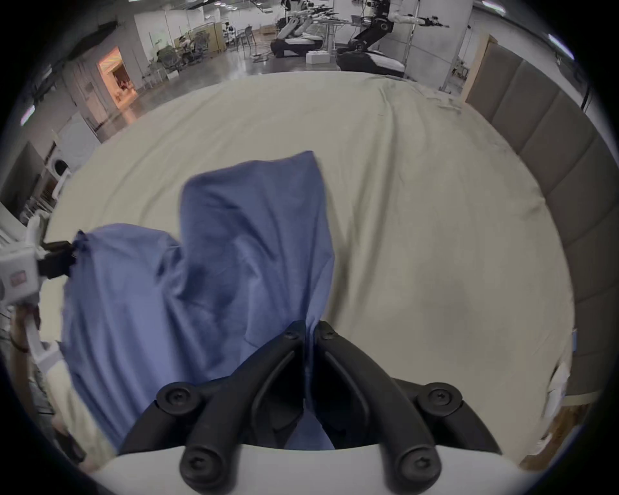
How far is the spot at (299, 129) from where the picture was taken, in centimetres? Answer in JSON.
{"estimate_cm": 22.3}
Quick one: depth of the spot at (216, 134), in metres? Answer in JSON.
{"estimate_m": 0.230}
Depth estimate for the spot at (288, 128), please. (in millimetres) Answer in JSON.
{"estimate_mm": 225}
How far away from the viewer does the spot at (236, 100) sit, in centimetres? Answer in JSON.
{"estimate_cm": 28.5}
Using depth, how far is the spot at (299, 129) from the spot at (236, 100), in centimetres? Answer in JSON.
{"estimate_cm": 21.2}
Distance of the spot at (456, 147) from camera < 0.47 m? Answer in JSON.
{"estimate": true}
